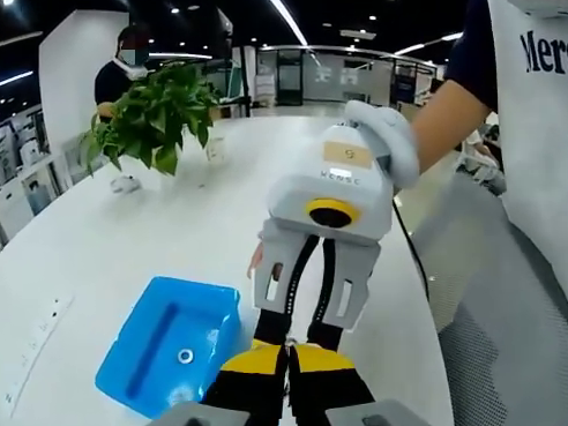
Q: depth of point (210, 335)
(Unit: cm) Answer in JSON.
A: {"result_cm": 25.7}
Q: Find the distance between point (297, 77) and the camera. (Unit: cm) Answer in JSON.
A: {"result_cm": 568.9}
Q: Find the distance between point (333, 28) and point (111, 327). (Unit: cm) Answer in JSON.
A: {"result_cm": 621.8}
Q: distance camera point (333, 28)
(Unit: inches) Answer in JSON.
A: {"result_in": 171.3}
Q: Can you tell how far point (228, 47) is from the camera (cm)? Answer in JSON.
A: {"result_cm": 155.2}
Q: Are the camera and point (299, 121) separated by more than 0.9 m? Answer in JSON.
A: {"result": true}
